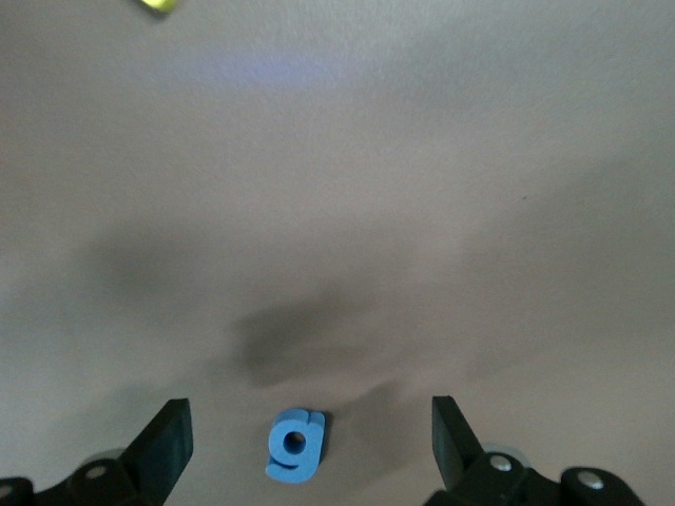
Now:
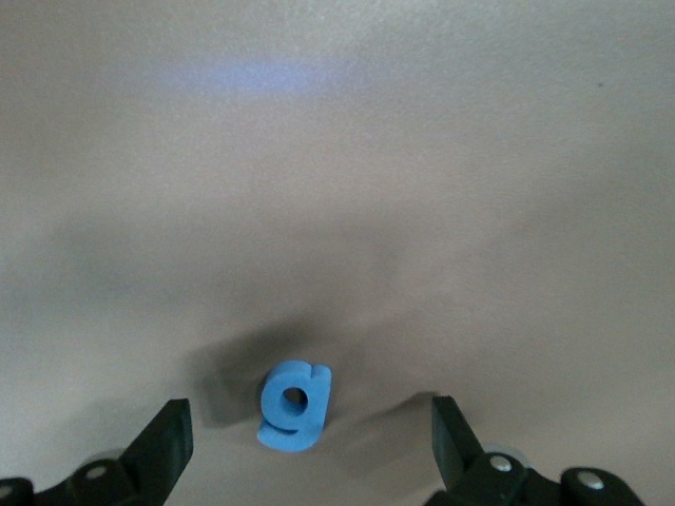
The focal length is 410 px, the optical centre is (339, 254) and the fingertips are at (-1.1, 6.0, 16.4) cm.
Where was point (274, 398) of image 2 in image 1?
[279, 439]
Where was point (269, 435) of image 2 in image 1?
[274, 470]
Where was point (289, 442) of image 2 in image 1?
[291, 475]
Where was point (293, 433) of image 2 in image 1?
[295, 468]
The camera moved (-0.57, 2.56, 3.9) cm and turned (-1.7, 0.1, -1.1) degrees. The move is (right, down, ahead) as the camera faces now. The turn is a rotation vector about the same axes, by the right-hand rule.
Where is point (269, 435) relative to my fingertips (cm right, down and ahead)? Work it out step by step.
Match in image 1: (274, 470)
Lens distortion: small
With the camera's turn undone = (274, 470) rotated by (1.7, -0.1, 1.1) degrees = (270, 453)
Parallax in y = 453 - 435 = 18 px
Pixels from centre = 453 - 254 = 199 px
Depth = (focal length · move down - pixels from centre · move ahead) / parallax = (410 · 2.56 - 199 · 3.9) / 18 = (1049.6 - 776.1) / 18 = 273.5 / 18 = 15.2 cm
Right of the camera = (x - centre x) · depth / focal length = (269 - 339) · 15.2 / 410 = -2.6 cm
Down from the camera = (y - centre y) · depth / focal length = (435 - 254) · 15.2 / 410 = 6.7 cm
From the fingertips = (right, down, depth) - fingertips = (-2.6, 6.7, 15.2) - (-1.1, 6.0, 16.4) = (-1.5, 0.7, -1.2) cm
Between the fingers? yes
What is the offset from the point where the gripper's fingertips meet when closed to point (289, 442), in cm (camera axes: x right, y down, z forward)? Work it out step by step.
Match in image 1: (291, 475)
Lens distortion: small, but the parallax is too slight for a reliable depth
Estimated depth ≈ 14.6 cm
Right of the camera = (x - centre x) · depth / focal length = (289 - 339) · 14.6 / 410 = -1.8 cm
Down from the camera = (y - centre y) · depth / focal length = (442 - 254) · 14.6 / 410 = 6.7 cm
From the fingertips = (right, down, depth) - fingertips = (-1.8, 6.7, 14.6) - (-1.1, 6.0, 16.4) = (-0.7, 0.7, -1.8) cm
Between the fingers? yes
